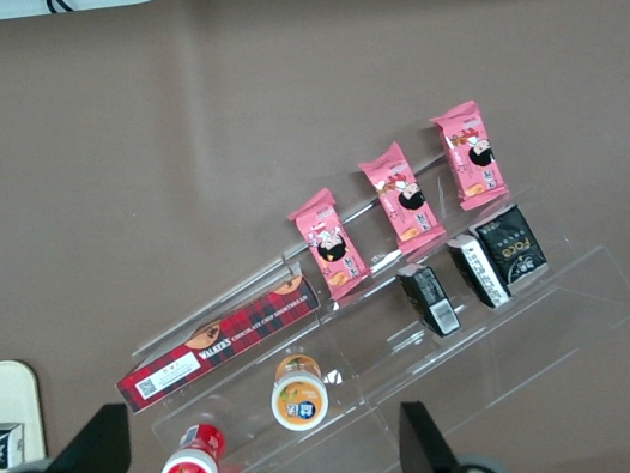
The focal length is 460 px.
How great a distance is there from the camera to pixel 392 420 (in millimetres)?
617

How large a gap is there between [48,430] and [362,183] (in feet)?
1.750

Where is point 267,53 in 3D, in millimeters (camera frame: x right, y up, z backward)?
(-62, 239, -604)

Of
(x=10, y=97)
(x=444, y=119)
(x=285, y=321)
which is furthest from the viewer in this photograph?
(x=10, y=97)

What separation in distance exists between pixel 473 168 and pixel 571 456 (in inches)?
16.42

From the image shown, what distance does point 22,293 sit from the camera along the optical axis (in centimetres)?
59.3

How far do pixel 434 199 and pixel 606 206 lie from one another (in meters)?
0.231

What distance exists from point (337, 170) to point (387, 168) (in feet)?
0.279

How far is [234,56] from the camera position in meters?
0.602

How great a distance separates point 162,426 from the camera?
23.16 inches

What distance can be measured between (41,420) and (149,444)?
14.8 cm

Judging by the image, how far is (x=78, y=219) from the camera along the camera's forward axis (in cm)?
59.6

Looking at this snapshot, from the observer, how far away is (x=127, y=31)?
59.8 cm

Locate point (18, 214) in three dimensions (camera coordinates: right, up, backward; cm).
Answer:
(-39.3, 2.9, -59.3)

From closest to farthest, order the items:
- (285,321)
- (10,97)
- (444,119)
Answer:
(285,321) < (444,119) < (10,97)

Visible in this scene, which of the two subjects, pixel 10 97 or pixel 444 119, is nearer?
pixel 444 119

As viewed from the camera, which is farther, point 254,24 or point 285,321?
point 254,24

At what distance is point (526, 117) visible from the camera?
2.023 feet

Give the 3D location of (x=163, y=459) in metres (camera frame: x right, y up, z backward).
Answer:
(-0.204, -0.300, -0.602)

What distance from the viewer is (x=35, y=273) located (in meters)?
0.594

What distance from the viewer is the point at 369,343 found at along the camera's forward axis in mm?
609

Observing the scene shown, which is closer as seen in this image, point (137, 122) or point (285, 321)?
point (285, 321)

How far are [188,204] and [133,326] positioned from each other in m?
0.178
